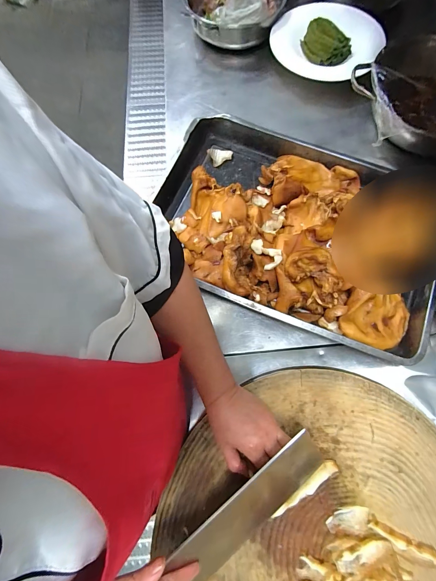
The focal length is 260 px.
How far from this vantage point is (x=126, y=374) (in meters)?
0.190

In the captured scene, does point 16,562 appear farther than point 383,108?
No

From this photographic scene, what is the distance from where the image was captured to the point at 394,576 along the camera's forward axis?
0.965ft

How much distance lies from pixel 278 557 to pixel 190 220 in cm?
58.5

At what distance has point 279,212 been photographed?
0.543 metres

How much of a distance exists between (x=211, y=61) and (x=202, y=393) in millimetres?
900

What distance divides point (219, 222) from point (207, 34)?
58.0 cm

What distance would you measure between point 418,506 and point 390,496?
4.0 cm

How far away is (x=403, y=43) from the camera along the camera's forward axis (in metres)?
0.623

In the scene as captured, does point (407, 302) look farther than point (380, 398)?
Yes

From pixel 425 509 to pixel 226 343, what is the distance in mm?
388

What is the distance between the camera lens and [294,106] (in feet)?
2.300

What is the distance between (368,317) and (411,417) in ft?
0.598

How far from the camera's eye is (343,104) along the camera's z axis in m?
0.682

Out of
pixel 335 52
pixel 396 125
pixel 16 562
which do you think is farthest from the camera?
pixel 335 52

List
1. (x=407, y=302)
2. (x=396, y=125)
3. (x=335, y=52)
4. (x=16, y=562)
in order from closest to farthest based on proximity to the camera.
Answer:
1. (x=16, y=562)
2. (x=407, y=302)
3. (x=396, y=125)
4. (x=335, y=52)

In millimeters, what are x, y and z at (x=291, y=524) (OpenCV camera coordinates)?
(105, 327, 336)

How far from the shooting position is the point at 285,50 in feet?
2.351

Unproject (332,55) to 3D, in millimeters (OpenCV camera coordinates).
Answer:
(295, -588, 681)

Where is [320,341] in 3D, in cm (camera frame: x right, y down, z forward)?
(20.4, 10.3, 49.2)

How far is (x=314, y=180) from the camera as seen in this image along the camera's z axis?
0.587 m

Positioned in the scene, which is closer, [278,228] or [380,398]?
[380,398]

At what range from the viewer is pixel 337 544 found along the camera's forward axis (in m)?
0.320
